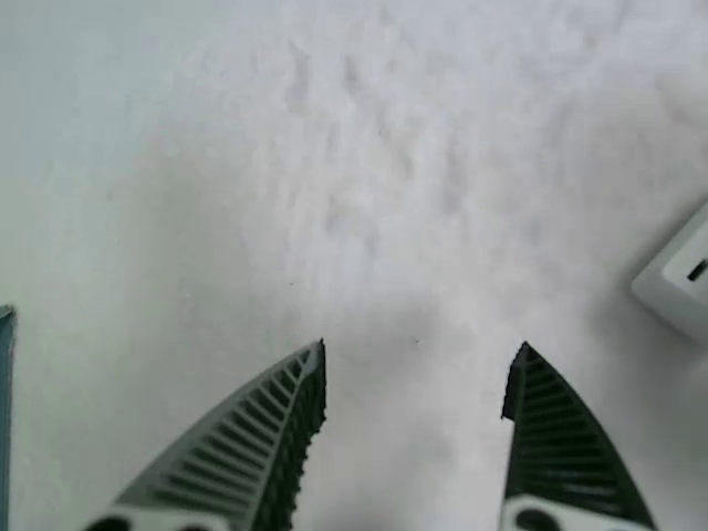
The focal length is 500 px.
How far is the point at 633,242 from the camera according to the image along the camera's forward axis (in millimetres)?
137

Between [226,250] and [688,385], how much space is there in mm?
137

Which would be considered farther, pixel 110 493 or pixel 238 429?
pixel 110 493

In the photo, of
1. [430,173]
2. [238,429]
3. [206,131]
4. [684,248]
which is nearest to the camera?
[238,429]

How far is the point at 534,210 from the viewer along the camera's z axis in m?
0.144

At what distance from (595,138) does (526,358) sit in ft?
0.227

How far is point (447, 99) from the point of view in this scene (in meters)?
0.155

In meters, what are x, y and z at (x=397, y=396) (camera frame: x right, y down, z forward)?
(0.016, 0.040, 0.145)

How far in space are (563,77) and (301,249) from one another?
0.093 metres

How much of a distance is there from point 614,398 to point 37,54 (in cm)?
23.1

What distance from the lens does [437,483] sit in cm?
13.9

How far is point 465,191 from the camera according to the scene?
0.492ft

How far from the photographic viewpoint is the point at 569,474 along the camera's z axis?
0.285 ft

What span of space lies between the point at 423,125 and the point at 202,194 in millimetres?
76

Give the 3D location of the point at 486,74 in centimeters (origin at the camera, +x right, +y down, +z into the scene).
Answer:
(4.4, -5.6, 15.4)

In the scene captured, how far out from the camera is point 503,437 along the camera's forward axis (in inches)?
5.40

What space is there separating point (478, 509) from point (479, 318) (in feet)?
0.168

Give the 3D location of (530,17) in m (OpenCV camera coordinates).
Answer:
(0.057, -0.073, 0.153)

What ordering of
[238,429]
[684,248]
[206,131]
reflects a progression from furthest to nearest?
[206,131] → [684,248] → [238,429]

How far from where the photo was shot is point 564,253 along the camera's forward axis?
141 millimetres

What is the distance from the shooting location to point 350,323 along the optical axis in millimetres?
152

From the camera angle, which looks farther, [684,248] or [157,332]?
[157,332]

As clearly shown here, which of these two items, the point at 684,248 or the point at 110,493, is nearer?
the point at 684,248
